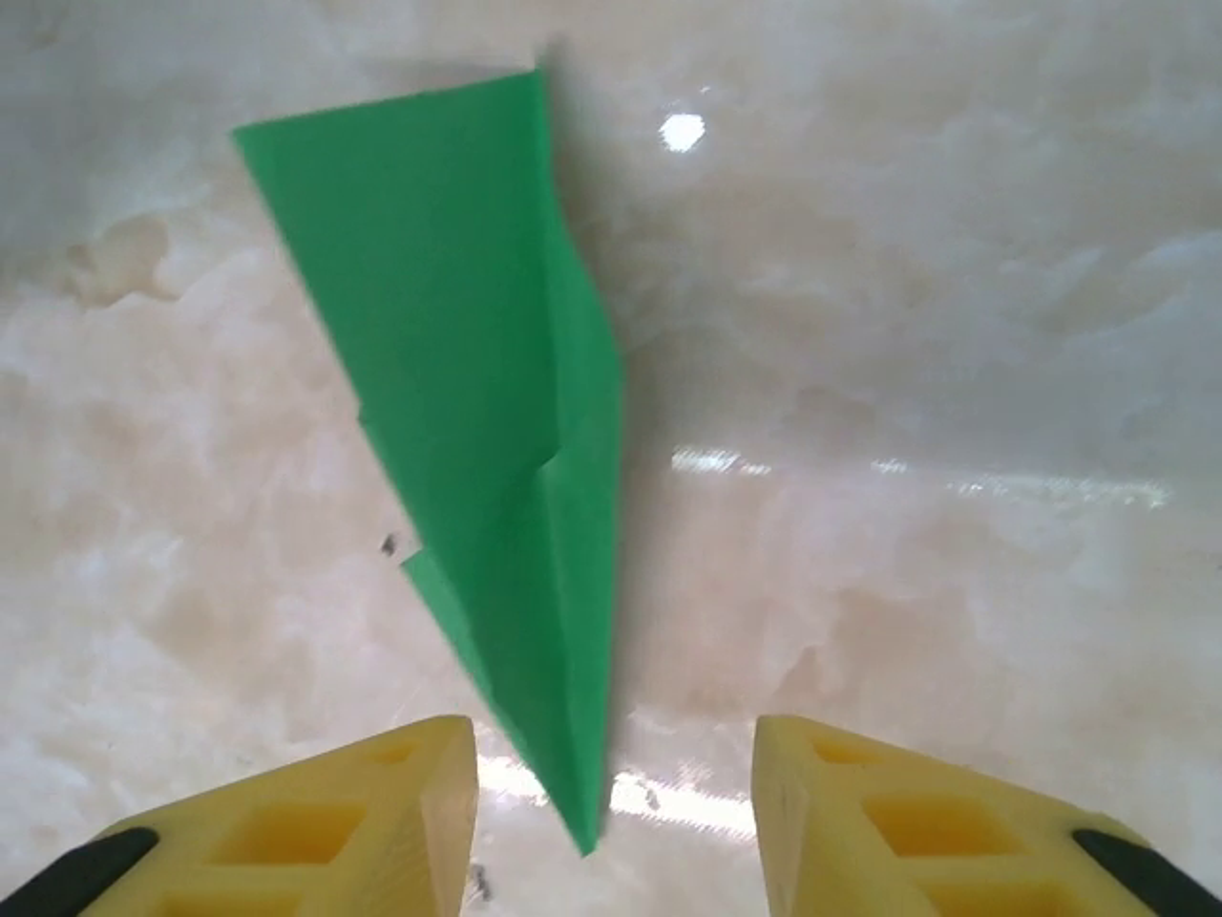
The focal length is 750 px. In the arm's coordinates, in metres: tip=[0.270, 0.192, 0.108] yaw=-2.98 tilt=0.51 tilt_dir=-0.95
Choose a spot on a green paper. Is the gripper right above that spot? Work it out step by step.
Green paper: at (413, 205)
Going straight down, the gripper lands at: (706, 606)
Error right in the picture: about -0.062 m
Error up in the picture: about 0.095 m
Picture right, in the arm's axes = (cos(yaw), sin(yaw)) = (cos(-2.98), sin(-2.98)) = (-0.987, -0.161)
Picture up, in the arm's axes = (-sin(yaw), cos(yaw)) = (0.161, -0.987)
Move = error right * picture right + error up * picture up = -0.062 * (-0.987, -0.161) + 0.095 * (0.161, -0.987) = (0.076, -0.084) m
Goal = tip + move = (0.270, 0.192) + (0.076, -0.084) = (0.346, 0.108) m
Length of the move = sqrt(0.076^2 + (-0.084)^2) = 0.113 m
Lined up (within 0.02 m)? 0.113 >= 0.02, so no
